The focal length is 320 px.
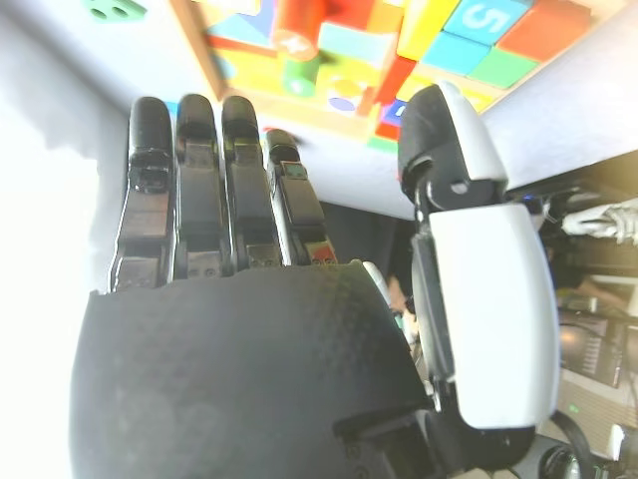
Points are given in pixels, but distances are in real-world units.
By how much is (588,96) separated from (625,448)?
49.9 cm

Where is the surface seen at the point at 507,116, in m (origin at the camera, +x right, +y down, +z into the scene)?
(0.182, -0.137, 0.300)

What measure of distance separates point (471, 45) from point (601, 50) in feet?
0.336

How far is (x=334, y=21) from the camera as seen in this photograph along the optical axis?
21.0 cm

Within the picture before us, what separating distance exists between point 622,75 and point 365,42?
185 millimetres

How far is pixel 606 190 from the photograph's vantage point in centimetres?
88.1

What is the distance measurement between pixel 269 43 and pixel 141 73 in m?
0.196

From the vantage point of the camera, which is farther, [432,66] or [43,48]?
[43,48]

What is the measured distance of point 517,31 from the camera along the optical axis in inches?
6.04

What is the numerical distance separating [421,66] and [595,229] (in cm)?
116.8

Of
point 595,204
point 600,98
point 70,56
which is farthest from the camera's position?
point 595,204

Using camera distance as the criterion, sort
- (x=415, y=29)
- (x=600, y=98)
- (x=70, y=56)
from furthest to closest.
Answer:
(x=70, y=56)
(x=600, y=98)
(x=415, y=29)

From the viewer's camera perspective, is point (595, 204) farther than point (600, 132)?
Yes

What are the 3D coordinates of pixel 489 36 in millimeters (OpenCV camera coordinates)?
(90, -118, 162)

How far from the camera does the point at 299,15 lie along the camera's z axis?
17.9 cm

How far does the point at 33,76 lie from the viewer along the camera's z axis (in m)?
0.313

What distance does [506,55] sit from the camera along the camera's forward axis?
0.173 m

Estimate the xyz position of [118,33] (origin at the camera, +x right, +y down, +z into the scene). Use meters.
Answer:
(-0.187, -0.206, 0.277)

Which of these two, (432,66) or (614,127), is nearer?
(432,66)

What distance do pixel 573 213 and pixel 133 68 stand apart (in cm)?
131.7

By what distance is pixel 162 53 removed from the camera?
300mm

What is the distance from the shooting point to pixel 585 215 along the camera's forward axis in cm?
101.1

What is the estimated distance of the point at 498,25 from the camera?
0.502ft
